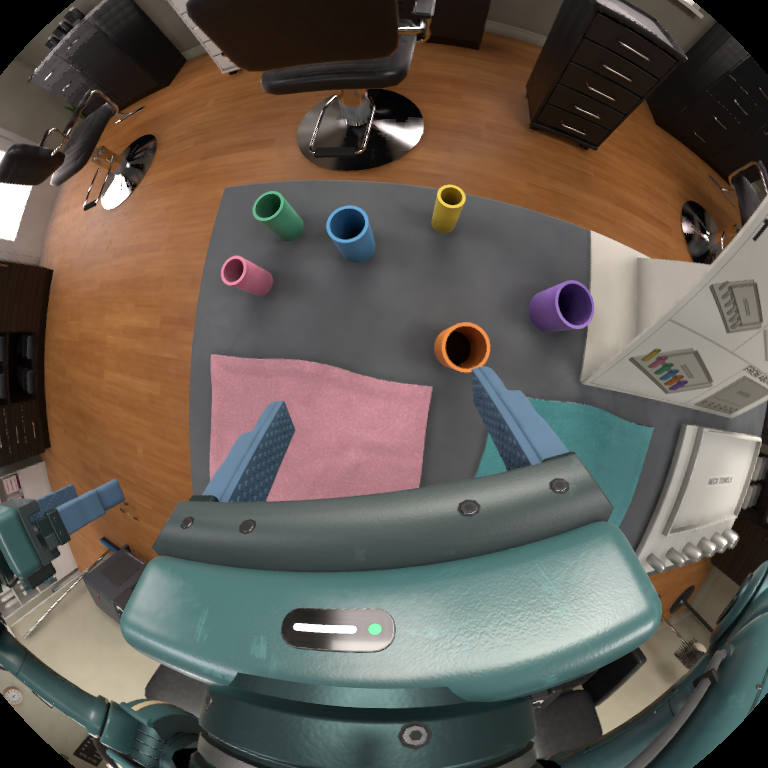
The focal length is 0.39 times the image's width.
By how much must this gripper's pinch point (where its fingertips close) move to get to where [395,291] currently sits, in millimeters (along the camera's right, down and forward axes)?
(15, -105, 146)

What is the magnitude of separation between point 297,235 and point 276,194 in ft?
0.206

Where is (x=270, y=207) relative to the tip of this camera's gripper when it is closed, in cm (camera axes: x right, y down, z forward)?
(-11.6, -19.5, 10.6)

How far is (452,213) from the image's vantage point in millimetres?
239

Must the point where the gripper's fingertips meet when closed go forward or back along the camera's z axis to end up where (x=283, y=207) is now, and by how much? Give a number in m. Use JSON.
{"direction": "forward", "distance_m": 0.085}

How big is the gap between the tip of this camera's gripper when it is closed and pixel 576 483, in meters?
0.110

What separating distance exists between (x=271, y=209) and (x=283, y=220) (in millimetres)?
33

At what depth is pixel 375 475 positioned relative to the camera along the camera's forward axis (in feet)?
1.041

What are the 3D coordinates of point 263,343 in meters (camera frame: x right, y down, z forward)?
(-0.136, -0.046, 0.314)

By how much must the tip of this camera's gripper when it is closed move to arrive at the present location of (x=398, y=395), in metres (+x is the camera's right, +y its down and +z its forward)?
(0.018, 0.003, 0.153)

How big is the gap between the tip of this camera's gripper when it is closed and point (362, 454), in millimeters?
177

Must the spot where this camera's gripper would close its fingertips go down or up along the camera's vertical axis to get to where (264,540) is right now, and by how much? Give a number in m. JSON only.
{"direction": "down", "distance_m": 0.025}

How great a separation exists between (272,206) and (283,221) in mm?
31

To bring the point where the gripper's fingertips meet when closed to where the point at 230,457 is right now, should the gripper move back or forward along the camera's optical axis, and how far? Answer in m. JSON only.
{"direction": "back", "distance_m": 0.043}

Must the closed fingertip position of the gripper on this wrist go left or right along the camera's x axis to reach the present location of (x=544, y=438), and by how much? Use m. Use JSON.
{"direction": "right", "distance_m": 0.055}

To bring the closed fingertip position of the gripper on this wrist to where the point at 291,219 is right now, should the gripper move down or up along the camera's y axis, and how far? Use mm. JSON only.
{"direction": "up", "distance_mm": 178}

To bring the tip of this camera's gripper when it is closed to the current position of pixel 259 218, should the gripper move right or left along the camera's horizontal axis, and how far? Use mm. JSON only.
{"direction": "left", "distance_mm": 117}

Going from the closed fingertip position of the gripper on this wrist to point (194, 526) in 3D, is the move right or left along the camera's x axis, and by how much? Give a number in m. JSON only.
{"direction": "left", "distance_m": 0.046}

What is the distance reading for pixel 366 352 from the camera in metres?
0.307

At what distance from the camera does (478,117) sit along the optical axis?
93.4cm
